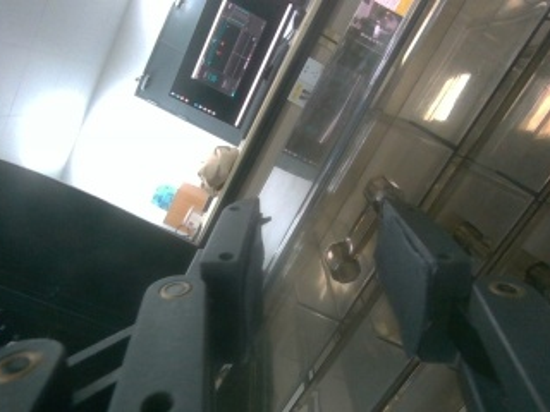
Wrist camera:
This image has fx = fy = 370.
<question>Less than 0.063 m between the lens and the drawer knob located at (344, 258)? True or false?</question>
<answer>False.</answer>
<question>How far does the camera sit from the spot at pixel (425, 385)? Give it in m.</question>
<answer>0.14 m.</answer>
<question>Which has the lower depth value, the spot at pixel (332, 205) or the spot at pixel (162, 122)?</question>
<answer>The spot at pixel (332, 205).</answer>
